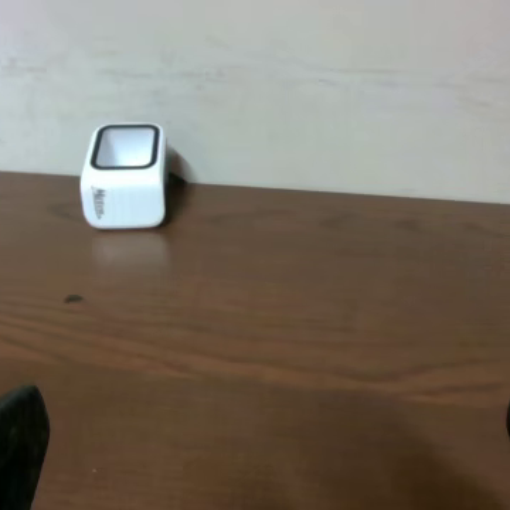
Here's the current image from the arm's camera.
Question: By how much should the gripper move forward to bring its tips level with the white barcode scanner near (x=123, y=174) in mm? Reply in plain English.
Answer: Estimated 396 millimetres.

Question: Is the white barcode scanner near (x=123, y=174) right of the gripper or left of it? Reply in plain English.
Answer: The white barcode scanner near (x=123, y=174)? left.

